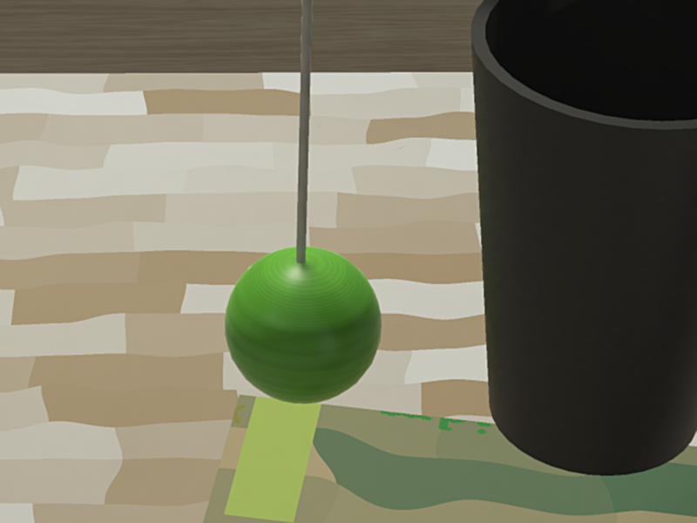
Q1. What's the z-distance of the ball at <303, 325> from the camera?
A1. 21.5 inches

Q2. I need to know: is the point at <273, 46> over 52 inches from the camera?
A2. Yes

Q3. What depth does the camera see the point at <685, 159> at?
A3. 17.6 inches

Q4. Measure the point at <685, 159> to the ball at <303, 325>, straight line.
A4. 5.2 inches

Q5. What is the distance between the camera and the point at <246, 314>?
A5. 21.7 inches

